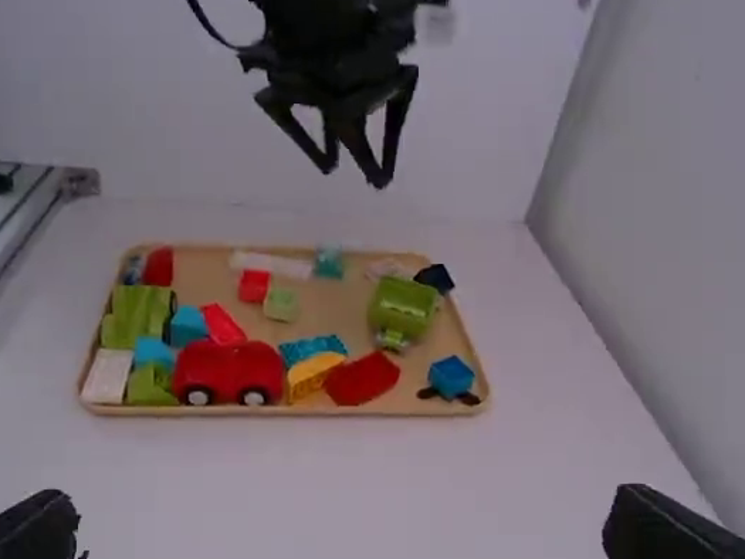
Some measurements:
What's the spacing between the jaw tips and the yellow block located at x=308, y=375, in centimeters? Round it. ~40cm
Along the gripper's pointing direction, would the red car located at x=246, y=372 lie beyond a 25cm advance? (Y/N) Y
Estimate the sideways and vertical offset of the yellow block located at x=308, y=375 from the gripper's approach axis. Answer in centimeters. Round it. 3cm left / 19cm down
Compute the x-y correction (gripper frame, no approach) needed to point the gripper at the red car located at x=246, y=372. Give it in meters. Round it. 0.08m left / 0.18m down
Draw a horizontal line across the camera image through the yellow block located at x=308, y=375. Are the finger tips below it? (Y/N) Y
